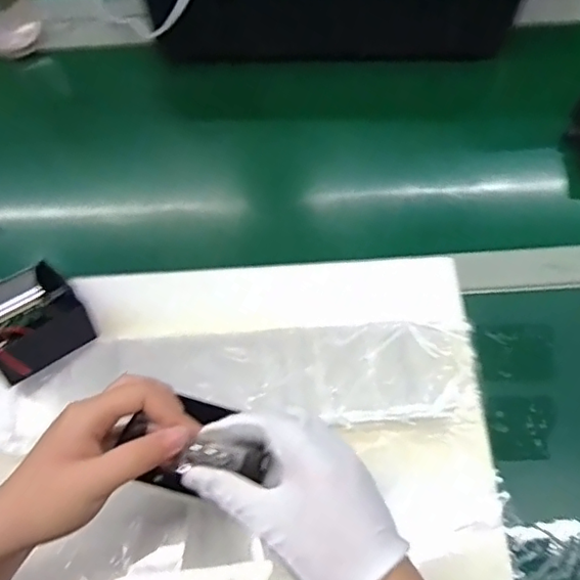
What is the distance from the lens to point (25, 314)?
500mm

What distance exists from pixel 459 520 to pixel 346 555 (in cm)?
17.5

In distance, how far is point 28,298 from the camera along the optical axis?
1.650ft

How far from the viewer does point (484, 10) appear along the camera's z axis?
635 mm

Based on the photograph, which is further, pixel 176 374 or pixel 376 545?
pixel 176 374

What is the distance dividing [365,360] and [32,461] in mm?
269

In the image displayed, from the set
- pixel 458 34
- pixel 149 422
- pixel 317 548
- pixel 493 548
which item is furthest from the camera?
pixel 458 34

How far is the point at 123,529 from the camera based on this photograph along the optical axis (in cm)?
44.4

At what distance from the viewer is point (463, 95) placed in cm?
73.0

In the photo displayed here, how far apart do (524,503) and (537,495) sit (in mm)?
13

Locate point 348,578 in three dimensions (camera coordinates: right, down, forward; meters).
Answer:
(0.032, 0.156, 0.309)

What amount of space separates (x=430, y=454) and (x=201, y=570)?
202 mm

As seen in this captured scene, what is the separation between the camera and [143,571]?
0.434 meters

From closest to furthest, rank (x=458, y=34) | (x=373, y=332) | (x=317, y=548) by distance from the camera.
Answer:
(x=317, y=548) → (x=373, y=332) → (x=458, y=34)

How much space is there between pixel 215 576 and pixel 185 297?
0.242 meters

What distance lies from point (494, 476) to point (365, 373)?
0.132 metres

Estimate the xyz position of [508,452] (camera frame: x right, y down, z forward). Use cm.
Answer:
(17.9, 13.4, 48.0)

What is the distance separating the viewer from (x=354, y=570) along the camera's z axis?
0.310m

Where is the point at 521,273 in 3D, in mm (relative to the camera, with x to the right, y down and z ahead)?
(217, -14, 565)

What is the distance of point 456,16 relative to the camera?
0.644 metres

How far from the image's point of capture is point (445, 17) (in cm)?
64.7

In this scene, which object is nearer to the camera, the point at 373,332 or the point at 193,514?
the point at 193,514

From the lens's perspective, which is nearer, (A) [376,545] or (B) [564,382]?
(A) [376,545]
